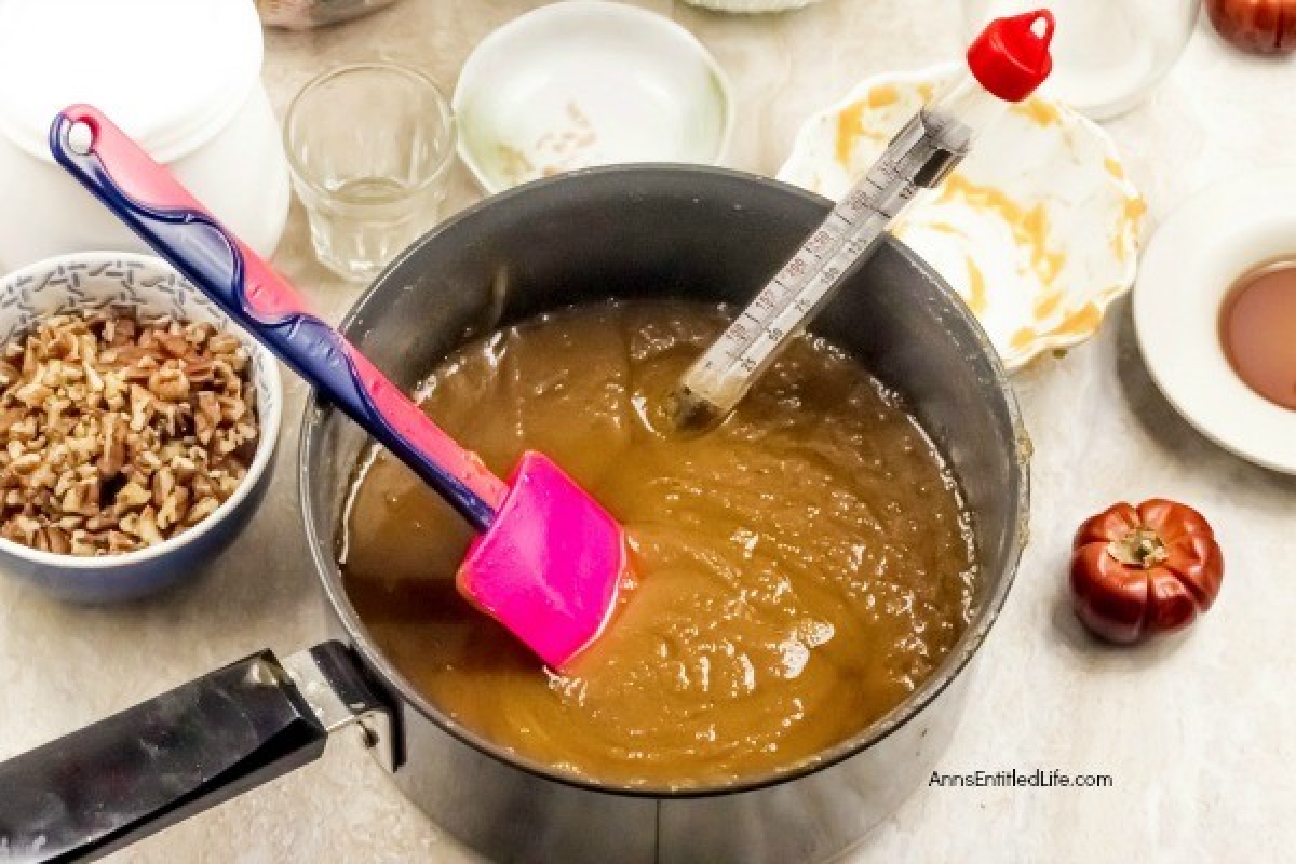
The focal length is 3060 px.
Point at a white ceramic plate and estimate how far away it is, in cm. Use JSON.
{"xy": [996, 210], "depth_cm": 103.9}
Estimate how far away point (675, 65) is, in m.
1.070
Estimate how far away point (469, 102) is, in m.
1.059
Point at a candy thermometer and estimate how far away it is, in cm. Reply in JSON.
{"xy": [869, 212], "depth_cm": 88.4}
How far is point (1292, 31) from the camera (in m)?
1.092
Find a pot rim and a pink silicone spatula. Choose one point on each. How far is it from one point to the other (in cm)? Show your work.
Pot rim: pixel (720, 785), depth ~ 81.3 cm
Pink silicone spatula: pixel (513, 517), depth ~ 87.1 cm
Offset across the image ~ 9.0 cm
Depth offset = 87.1 - 81.3 = 5.8 cm
Straight-line distance = sqrt(offset across the image**2 + depth offset**2) = sqrt(9.0**2 + 5.8**2) = 10.7 cm
